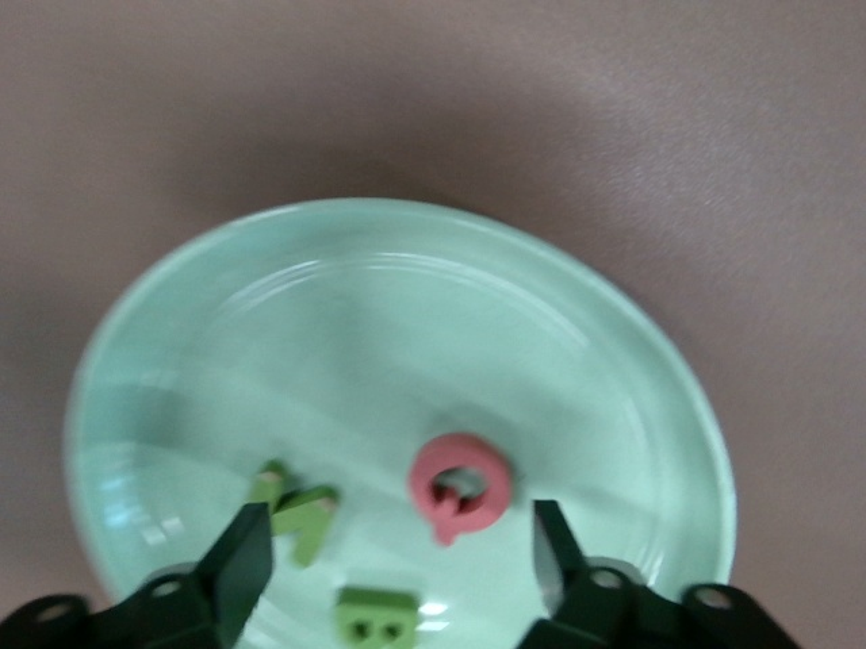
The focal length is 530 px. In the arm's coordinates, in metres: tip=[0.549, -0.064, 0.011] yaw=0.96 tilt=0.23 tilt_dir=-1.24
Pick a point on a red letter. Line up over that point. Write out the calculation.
Red letter: pixel (460, 484)
Going straight down, the gripper lands at: (408, 495)
Gap right in the picture ≈ 0.017 m
Gap up in the picture ≈ 0.006 m
Picture right, in the arm's axes = (cos(yaw), sin(yaw)) = (cos(0.96), sin(0.96)) = (0.574, 0.819)
Picture up, in the arm's axes = (-sin(yaw), cos(yaw)) = (-0.819, 0.574)
Move = gap right × picture right + gap up × picture up = 0.017 × (0.574, 0.819) + 0.006 × (-0.819, 0.574) = (0.005, 0.017) m
Target = tip + move = (0.549, -0.064) + (0.005, 0.017) = (0.554, -0.047) m
Distance to move = √(0.005² + 0.017²) = 0.018 m
Lined up to begin with (within 0.02 m)? 0.018 < 0.02, so yes
